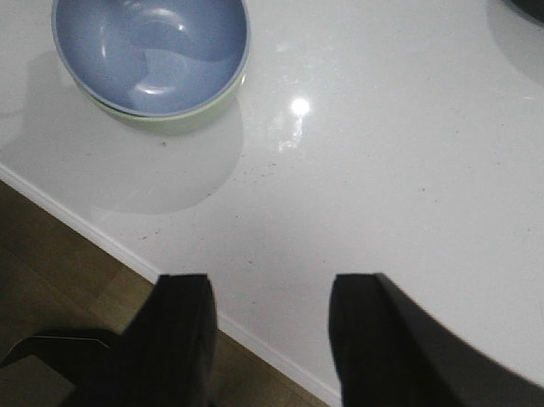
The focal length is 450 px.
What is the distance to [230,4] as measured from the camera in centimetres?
34.3

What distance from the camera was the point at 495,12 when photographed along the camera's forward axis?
42.5 centimetres

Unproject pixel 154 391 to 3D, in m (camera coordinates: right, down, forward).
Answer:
(-0.020, 0.032, 0.078)

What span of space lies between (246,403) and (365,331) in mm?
973

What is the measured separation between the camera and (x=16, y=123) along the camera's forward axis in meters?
0.362

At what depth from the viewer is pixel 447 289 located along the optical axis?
1.089ft

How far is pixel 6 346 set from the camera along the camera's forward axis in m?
0.996

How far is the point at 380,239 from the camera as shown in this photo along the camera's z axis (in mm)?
343

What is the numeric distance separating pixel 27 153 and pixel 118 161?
72 millimetres

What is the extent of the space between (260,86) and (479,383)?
0.338 metres

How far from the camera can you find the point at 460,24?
0.418 meters

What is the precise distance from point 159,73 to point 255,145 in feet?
0.337

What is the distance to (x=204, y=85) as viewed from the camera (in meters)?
0.368

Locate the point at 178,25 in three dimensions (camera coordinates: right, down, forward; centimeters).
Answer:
(-8.0, -15.1, 37.7)

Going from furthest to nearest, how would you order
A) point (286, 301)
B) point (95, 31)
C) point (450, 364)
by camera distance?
point (95, 31) > point (286, 301) > point (450, 364)

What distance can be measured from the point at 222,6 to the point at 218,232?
0.178 meters

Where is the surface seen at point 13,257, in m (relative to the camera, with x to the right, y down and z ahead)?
(-0.611, 0.127, 1.065)

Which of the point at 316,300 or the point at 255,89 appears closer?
the point at 316,300

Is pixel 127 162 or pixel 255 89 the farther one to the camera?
pixel 255 89

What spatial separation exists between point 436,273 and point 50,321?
0.944 meters

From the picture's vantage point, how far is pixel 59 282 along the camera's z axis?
1.050 m

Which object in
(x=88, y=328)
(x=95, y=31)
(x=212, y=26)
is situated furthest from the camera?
(x=88, y=328)

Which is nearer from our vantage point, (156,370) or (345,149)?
(156,370)
